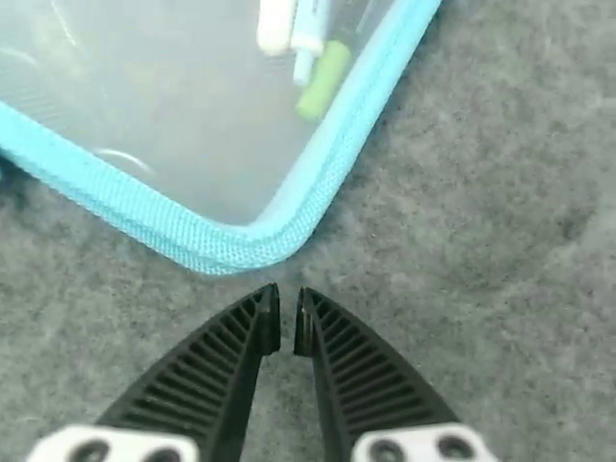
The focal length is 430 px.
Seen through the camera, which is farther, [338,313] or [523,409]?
[523,409]

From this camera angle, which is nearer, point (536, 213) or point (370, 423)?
point (370, 423)

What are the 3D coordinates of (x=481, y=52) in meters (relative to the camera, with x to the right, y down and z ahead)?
(0.061, -0.066, 0.161)

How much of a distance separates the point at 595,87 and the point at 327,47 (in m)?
0.101

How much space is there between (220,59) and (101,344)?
0.100 meters

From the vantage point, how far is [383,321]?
14.1cm

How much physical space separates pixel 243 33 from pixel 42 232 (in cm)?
9.3

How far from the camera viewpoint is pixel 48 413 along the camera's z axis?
0.128 metres

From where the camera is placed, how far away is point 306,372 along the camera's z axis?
136mm

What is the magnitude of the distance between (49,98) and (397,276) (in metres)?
0.129

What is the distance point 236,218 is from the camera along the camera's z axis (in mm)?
140

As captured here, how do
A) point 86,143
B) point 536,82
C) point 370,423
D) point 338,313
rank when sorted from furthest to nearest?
point 536,82
point 86,143
point 338,313
point 370,423

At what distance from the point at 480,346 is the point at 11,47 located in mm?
186

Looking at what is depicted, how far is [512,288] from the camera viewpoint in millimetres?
147

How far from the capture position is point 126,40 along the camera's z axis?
0.486 ft

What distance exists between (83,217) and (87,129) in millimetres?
29

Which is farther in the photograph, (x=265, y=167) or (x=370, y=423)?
(x=265, y=167)

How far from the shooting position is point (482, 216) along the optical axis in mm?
150

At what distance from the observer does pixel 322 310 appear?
12.0 centimetres

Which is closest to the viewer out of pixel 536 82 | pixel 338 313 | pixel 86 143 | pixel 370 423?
pixel 370 423

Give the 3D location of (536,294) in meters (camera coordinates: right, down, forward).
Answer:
(0.074, 0.021, 0.147)

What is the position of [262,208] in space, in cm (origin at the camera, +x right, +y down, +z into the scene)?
(-1.8, -0.8, 14.2)

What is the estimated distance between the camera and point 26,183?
138 millimetres
